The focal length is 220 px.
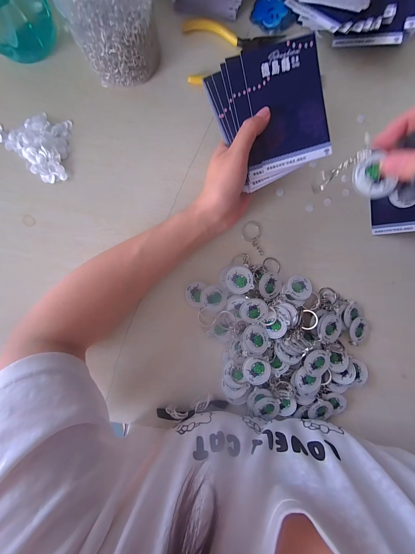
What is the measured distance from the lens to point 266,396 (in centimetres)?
28.0

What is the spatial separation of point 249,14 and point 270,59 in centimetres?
12.0

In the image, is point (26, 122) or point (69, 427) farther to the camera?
point (26, 122)

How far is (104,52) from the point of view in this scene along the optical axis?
0.217m

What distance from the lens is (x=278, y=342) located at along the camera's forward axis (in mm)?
271

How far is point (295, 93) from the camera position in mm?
217

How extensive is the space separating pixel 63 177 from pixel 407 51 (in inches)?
18.07

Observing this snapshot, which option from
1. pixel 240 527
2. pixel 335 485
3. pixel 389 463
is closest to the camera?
pixel 240 527

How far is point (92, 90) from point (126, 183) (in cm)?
11.5

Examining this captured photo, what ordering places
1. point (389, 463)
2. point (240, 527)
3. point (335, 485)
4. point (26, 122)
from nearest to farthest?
1. point (240, 527)
2. point (335, 485)
3. point (389, 463)
4. point (26, 122)

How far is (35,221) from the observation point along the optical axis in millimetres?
264

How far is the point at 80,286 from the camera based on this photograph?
0.690ft

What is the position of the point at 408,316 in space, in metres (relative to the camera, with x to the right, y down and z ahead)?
(0.283, 0.055, 0.310)

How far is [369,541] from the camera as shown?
0.149 meters

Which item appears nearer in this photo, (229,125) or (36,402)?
(36,402)

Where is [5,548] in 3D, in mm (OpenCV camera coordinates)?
(-112, 150, 122)

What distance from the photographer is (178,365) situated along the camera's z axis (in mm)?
291

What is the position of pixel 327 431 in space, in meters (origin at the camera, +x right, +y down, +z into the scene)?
(0.131, 0.169, 0.240)

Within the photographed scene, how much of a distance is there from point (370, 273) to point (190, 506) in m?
0.315

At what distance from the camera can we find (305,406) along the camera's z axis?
0.935 ft

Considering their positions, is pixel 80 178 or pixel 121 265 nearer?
pixel 121 265

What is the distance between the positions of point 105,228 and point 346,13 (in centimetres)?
36.2

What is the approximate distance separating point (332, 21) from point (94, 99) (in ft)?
0.931
